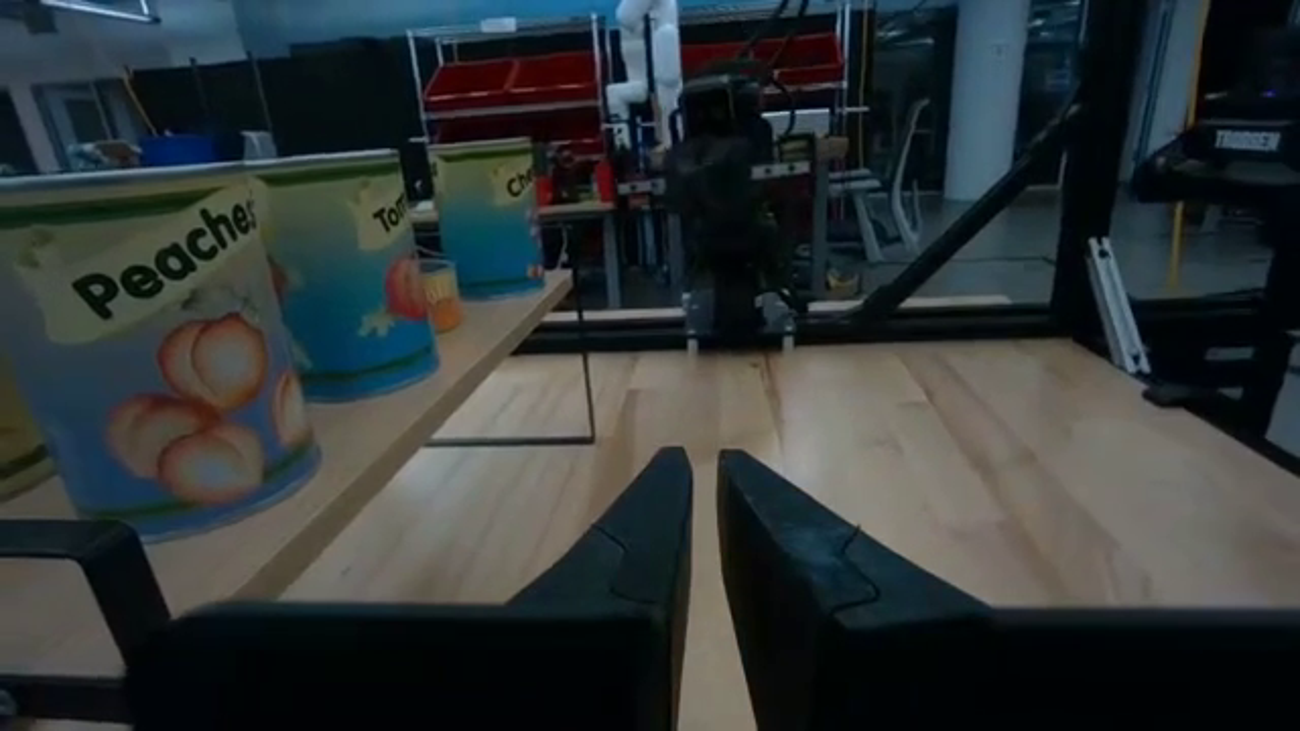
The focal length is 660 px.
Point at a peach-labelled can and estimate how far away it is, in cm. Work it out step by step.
Location: (153, 346)
Edges: (113, 175), (187, 535)
Apparent size = √((187 − 113)² + (535 − 175)²) = 368 px
Real size ≈ 9.8 cm
Depth = focal length × real size / apparent size = 660 × 9.8 / 368 = 17.6 cm
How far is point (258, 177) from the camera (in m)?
0.242
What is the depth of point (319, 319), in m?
0.262
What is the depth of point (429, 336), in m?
0.297
